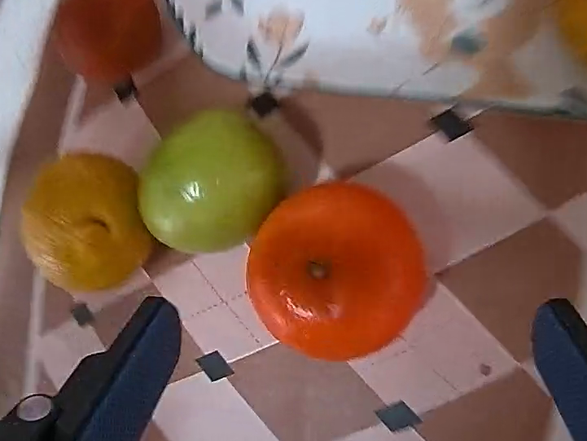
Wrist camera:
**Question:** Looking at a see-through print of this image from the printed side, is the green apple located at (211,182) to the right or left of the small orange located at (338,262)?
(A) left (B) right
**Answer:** A

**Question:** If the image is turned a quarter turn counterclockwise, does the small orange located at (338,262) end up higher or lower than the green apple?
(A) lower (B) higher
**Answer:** B

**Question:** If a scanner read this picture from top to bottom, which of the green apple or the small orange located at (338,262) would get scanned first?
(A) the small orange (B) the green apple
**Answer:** B

